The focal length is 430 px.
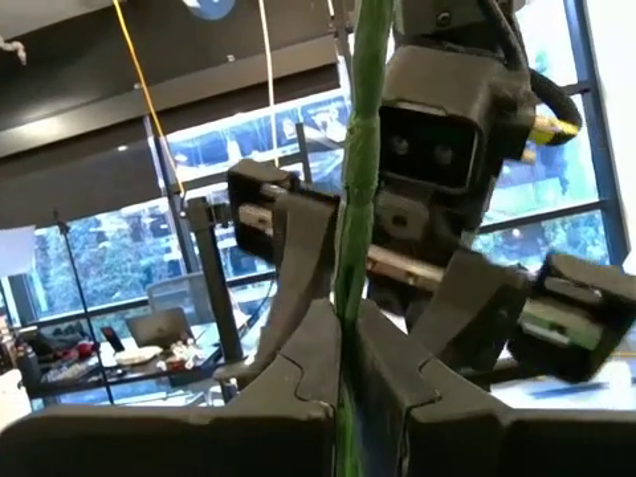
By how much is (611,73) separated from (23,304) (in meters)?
4.412

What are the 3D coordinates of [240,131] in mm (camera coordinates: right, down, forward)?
(-568, -779, 3131)

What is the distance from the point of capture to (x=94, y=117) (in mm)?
3177

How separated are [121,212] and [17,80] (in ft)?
4.254

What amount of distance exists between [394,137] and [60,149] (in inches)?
148.10

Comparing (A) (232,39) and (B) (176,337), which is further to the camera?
(A) (232,39)

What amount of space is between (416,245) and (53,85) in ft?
12.584

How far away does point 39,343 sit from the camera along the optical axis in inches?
87.05

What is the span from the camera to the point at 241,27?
302.9 centimetres

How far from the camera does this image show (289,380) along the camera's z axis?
64 millimetres

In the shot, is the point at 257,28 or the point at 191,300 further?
the point at 257,28

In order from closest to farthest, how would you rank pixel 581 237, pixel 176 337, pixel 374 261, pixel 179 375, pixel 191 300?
pixel 374 261, pixel 179 375, pixel 176 337, pixel 191 300, pixel 581 237

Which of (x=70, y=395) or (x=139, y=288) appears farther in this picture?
(x=139, y=288)

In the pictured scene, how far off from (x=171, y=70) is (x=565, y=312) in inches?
133.81

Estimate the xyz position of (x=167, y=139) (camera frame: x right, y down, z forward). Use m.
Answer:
(-1.126, -0.739, 3.182)

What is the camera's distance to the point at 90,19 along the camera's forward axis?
314.4 cm

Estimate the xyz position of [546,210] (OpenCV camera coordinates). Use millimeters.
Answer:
(1542, -192, 2926)

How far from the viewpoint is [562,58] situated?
9.326 ft

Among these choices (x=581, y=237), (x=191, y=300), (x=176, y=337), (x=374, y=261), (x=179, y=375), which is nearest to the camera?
(x=374, y=261)

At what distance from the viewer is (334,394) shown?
0.061 m

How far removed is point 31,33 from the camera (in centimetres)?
319.1

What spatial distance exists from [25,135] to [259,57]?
1911mm

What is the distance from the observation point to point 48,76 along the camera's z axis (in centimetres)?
319.4
